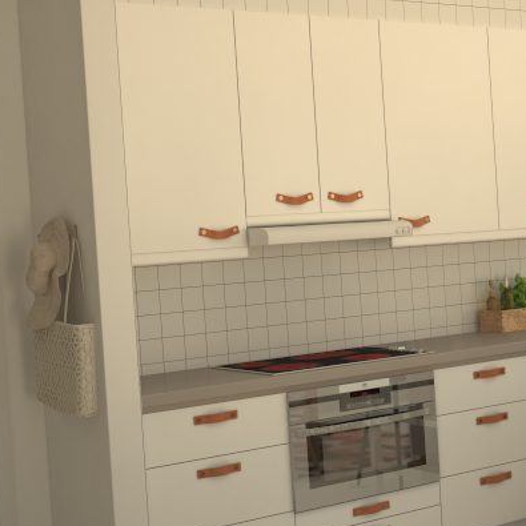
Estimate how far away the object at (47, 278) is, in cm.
411.8
